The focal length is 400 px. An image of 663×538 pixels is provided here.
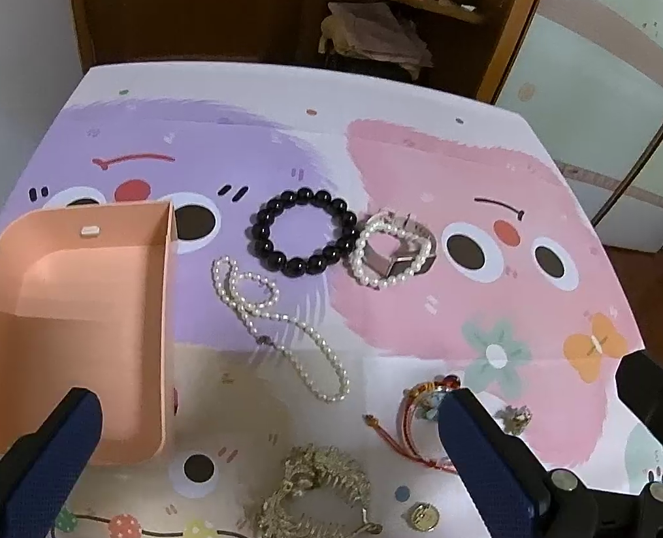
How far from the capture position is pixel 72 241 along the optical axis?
10.10 inches

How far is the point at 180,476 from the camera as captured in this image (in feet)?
0.653

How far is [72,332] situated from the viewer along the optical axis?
229 mm

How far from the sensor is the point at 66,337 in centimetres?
22.6

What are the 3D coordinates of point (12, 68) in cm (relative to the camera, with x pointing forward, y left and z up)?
(73.9, 84.2, 57.2)

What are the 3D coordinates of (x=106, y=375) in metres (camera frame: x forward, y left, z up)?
(0.220, 0.141, -0.069)

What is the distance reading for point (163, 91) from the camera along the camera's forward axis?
0.411m

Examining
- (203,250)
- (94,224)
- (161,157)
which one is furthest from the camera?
(161,157)

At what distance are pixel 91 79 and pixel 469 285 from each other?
50.0 cm

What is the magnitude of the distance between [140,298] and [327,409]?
14.8cm

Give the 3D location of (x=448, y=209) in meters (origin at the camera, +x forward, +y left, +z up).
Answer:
(0.385, -0.117, 0.059)

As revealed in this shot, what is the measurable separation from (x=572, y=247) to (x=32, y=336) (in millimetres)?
527

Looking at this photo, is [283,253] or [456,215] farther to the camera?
[456,215]

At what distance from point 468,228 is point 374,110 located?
194mm

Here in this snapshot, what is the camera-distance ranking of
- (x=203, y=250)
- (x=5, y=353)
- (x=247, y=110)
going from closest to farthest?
(x=5, y=353) < (x=203, y=250) < (x=247, y=110)

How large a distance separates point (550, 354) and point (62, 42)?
1.558m

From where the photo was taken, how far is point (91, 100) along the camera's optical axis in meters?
0.382

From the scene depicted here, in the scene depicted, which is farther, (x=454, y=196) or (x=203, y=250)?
(x=454, y=196)

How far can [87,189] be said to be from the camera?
30.6cm

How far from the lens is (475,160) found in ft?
1.484

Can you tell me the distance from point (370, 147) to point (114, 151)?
263mm

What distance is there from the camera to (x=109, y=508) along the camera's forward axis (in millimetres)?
175

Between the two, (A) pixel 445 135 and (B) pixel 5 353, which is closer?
(B) pixel 5 353
